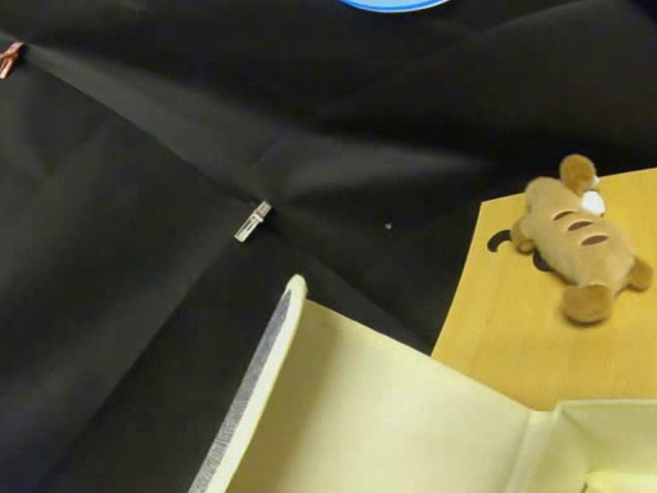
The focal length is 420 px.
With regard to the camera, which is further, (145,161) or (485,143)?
(145,161)

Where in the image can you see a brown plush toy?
(576,241)

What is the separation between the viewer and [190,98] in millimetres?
844

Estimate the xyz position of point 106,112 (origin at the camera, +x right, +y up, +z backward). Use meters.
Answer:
(-0.472, 0.385, -0.845)

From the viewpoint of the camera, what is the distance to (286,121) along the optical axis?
841mm

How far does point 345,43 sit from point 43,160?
2.132 ft

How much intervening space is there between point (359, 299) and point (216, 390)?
0.422m

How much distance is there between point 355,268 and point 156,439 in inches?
23.91

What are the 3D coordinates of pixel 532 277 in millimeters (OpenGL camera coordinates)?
(287, -29, -538)

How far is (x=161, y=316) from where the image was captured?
0.739 m

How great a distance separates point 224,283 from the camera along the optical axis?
2.732ft

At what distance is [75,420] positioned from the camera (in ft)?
1.893

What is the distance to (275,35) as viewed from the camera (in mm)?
637

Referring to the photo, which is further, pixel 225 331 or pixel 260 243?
pixel 260 243

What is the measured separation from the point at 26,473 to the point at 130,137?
2.736 ft

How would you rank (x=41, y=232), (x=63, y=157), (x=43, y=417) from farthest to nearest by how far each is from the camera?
1. (x=63, y=157)
2. (x=41, y=232)
3. (x=43, y=417)

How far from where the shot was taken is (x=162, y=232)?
0.805 meters

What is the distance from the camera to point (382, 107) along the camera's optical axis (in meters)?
0.718
